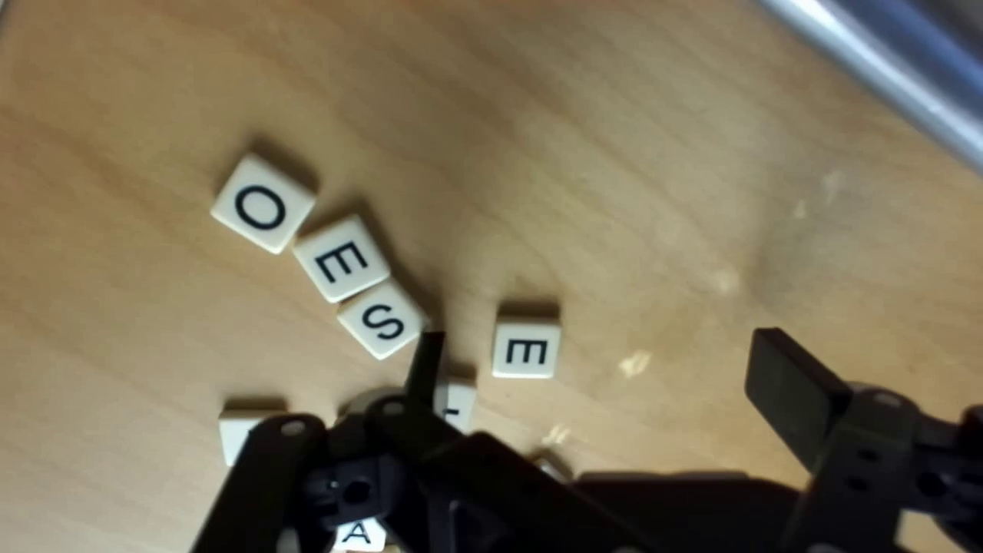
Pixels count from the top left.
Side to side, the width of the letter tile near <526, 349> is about 0.7 inches.
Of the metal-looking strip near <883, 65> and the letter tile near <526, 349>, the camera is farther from the letter tile.
